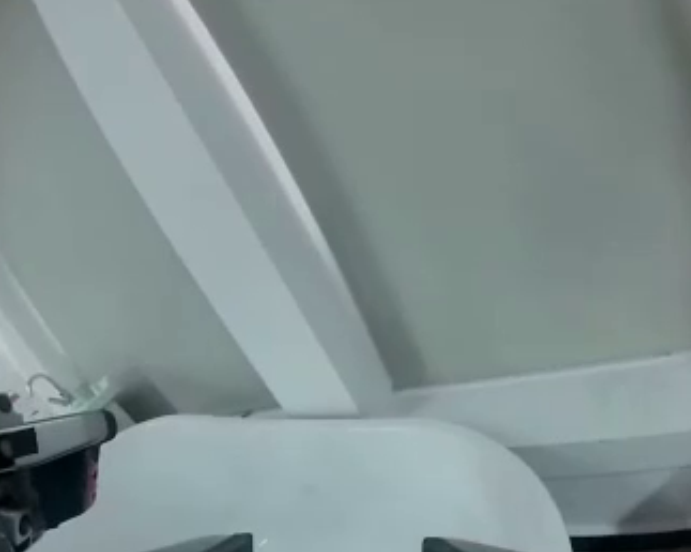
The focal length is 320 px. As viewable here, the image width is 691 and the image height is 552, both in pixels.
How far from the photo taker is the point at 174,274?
0.880m

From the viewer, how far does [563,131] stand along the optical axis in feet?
1.510

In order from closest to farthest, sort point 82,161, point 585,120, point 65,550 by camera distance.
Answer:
1. point 585,120
2. point 65,550
3. point 82,161

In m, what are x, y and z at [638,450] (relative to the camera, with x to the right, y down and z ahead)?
(0.502, 0.251, 0.378)

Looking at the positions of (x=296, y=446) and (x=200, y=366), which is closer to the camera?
(x=296, y=446)

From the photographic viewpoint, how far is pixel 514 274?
0.572 metres

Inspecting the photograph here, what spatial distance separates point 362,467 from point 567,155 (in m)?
0.669

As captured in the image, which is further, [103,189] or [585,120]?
[103,189]

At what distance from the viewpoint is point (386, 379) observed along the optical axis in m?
0.763

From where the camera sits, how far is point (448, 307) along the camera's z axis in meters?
0.647

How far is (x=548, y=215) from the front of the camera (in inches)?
20.23

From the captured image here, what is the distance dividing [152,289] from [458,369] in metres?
0.916

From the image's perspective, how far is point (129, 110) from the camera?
53.0 centimetres

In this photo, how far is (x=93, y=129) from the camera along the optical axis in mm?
773

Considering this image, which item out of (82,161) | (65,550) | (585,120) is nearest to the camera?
(585,120)

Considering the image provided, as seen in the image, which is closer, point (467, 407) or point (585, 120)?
point (585, 120)

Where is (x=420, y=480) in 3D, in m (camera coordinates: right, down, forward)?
(0.139, 0.357, 0.490)

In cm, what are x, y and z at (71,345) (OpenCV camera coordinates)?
(-145.2, 27.1, 139.3)

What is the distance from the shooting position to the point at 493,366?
2.152 feet

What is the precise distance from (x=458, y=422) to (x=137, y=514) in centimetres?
100.1

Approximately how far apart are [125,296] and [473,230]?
108.8 cm

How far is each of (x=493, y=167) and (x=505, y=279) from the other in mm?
199

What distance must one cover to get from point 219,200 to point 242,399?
729mm
